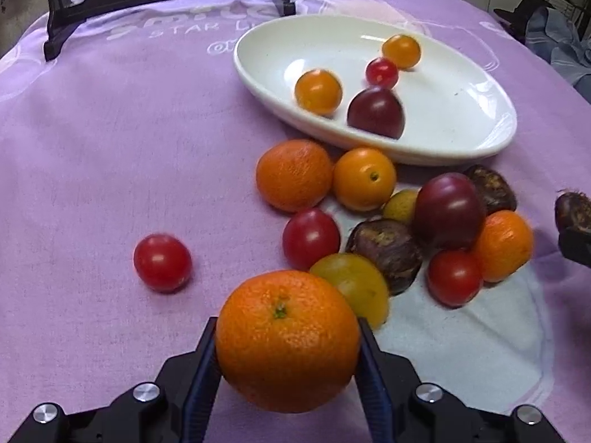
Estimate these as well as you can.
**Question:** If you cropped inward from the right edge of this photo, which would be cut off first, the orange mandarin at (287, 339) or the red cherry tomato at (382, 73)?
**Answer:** the red cherry tomato

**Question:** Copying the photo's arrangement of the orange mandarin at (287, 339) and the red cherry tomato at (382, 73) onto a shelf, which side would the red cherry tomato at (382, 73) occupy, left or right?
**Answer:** right

